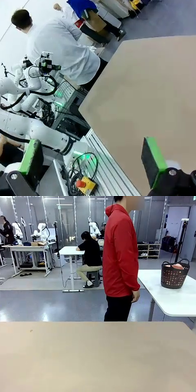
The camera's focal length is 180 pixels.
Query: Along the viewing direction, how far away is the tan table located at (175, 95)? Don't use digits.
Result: Sixty centimetres
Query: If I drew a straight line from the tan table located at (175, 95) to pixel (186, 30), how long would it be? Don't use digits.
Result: One hundred ninety-seven centimetres
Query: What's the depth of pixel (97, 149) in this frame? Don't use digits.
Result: One hundred seven centimetres
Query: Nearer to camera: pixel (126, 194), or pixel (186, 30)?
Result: Pixel (126, 194)
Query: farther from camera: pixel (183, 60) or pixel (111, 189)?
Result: Pixel (111, 189)
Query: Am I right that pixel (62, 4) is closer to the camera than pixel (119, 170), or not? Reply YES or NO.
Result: NO
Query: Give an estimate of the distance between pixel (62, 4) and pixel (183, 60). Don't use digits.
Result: Three hundred thirty-seven centimetres
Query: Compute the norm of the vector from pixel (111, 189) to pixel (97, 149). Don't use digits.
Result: Thirty-one centimetres
